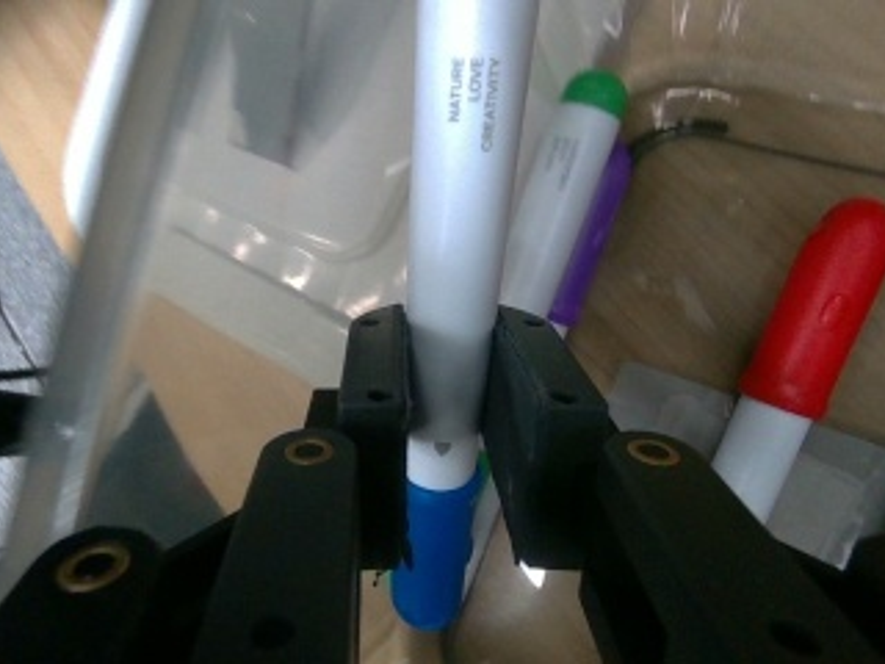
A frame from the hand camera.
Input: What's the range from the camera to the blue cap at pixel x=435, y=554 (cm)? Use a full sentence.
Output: Seen from the camera, the blue cap at pixel x=435, y=554 lies at a depth of 12 cm.
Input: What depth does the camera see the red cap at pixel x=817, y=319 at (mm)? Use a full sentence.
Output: The camera sees the red cap at pixel x=817, y=319 at a depth of 128 mm.
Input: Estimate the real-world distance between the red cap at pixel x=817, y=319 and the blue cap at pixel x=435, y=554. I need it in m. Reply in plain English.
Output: Straight-line distance, the red cap at pixel x=817, y=319 to the blue cap at pixel x=435, y=554: 0.10 m.
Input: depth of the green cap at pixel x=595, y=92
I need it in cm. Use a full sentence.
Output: The camera is separated from the green cap at pixel x=595, y=92 by 13 cm.
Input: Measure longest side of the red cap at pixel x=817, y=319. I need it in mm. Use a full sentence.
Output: Judging from the image, the red cap at pixel x=817, y=319 is about 47 mm long.
